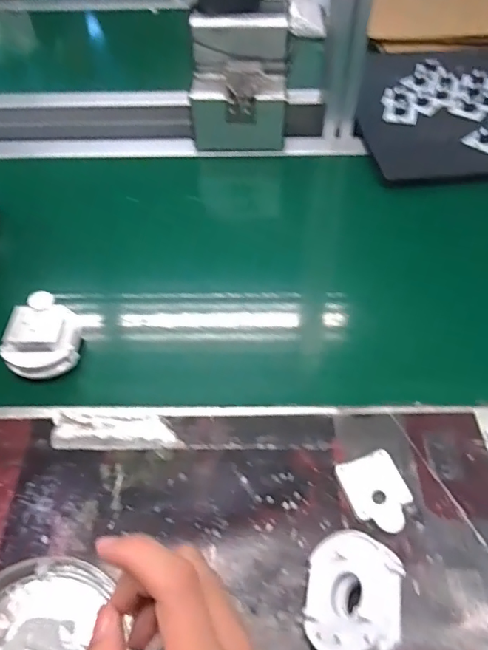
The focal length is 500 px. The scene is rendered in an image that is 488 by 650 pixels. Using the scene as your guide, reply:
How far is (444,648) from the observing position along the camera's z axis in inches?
12.61

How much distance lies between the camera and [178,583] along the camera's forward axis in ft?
0.752

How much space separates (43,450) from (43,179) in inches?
19.63

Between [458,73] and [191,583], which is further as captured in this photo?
[458,73]

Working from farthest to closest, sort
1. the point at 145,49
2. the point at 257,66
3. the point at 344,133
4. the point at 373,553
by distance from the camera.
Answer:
1. the point at 145,49
2. the point at 344,133
3. the point at 257,66
4. the point at 373,553

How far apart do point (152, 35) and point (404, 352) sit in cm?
121.8

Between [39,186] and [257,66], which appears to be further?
[39,186]

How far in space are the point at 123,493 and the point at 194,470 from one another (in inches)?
2.27

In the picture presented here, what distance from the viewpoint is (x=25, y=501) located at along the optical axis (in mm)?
390

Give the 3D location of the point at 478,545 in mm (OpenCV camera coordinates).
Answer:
(168, 158, 357)

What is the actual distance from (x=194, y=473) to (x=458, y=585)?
204 mm

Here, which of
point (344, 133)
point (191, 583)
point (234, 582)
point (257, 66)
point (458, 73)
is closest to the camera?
point (191, 583)

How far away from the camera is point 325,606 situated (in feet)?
1.043

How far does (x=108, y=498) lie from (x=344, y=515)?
0.592 feet

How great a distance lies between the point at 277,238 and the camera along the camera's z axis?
98.3 centimetres

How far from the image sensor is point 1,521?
0.382 meters

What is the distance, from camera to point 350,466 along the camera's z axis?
15.34 inches

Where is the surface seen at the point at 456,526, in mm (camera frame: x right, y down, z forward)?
(156, 148, 366)

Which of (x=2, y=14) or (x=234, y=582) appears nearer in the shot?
(x=234, y=582)

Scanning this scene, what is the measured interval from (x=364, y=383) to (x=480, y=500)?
632 millimetres

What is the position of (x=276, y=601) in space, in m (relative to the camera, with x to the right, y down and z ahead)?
(0.022, 0.187, 0.338)

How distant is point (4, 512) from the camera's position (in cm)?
38.6

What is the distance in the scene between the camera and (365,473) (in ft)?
1.267
